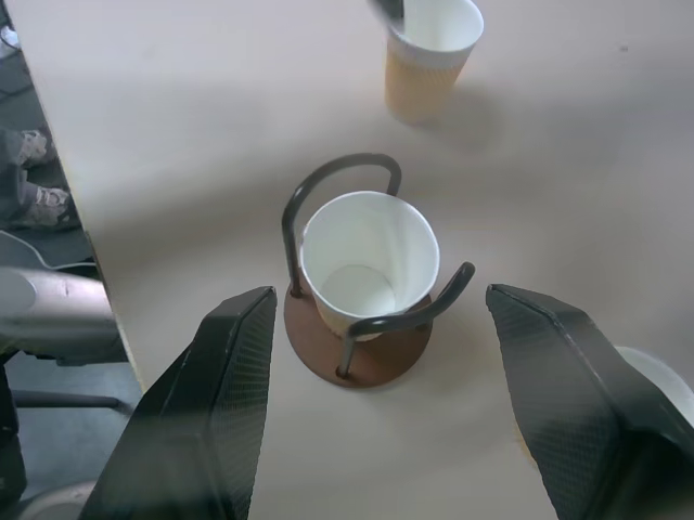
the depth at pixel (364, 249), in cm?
29.7cm

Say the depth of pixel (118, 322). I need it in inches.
11.9in

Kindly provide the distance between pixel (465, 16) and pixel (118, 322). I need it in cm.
34.9cm

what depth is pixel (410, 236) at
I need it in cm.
25.5cm

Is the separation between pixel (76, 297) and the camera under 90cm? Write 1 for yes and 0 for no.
1

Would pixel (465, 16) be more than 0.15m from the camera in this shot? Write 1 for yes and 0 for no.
1

